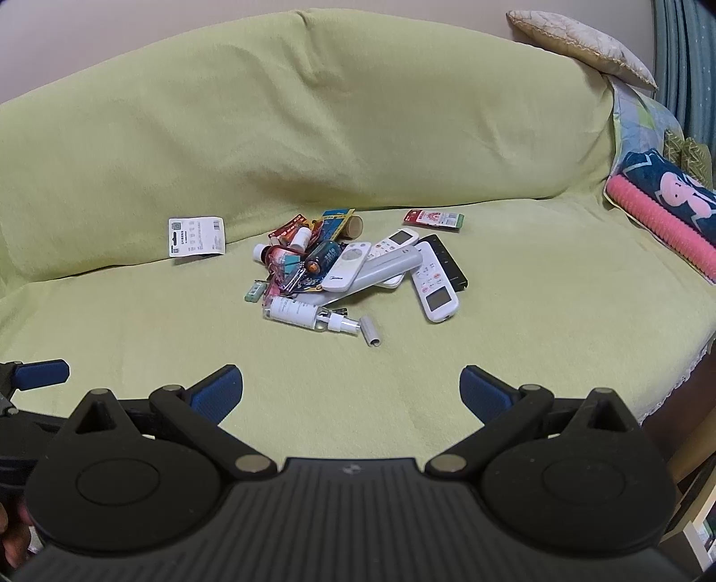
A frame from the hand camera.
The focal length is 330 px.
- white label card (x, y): (196, 236)
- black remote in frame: True
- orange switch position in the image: Not in frame
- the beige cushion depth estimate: 571mm
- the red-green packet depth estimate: 645mm
